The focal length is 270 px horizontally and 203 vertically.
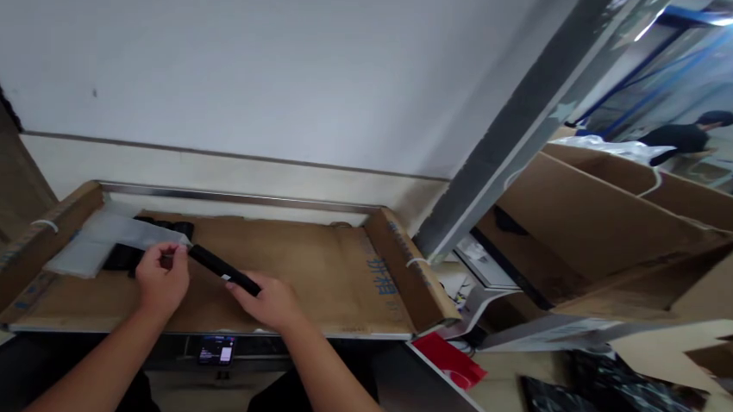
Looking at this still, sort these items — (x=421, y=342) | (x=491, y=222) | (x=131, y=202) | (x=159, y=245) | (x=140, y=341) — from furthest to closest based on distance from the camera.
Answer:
(x=421, y=342) > (x=491, y=222) > (x=131, y=202) > (x=159, y=245) > (x=140, y=341)

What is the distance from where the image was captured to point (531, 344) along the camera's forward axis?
1.350m

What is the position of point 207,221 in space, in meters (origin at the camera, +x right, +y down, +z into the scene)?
(-0.348, 0.042, 0.532)

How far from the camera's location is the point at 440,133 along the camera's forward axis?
59.5cm

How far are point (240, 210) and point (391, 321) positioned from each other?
0.435 metres

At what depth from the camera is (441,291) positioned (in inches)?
17.57

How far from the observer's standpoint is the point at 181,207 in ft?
1.753

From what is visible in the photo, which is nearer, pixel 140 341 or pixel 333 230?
pixel 140 341

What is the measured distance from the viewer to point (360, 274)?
0.545 m

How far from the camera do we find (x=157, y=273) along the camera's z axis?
0.983ft

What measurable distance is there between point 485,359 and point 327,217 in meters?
1.138

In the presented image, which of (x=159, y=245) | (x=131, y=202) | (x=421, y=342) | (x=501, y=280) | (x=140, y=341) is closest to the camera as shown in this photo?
(x=140, y=341)

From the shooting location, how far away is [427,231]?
1.872 feet

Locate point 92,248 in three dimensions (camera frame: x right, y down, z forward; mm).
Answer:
(-446, 90, 336)

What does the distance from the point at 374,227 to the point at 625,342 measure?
63.54 inches

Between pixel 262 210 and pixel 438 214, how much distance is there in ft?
1.223

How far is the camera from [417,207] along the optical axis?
73.5 centimetres

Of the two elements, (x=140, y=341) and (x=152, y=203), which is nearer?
(x=140, y=341)

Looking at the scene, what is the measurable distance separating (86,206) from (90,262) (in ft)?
0.467

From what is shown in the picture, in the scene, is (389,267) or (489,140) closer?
(489,140)

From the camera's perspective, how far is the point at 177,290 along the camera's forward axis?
309 mm

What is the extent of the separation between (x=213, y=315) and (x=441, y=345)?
767 millimetres

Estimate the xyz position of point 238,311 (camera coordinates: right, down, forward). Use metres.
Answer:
(-0.194, 0.221, 0.373)
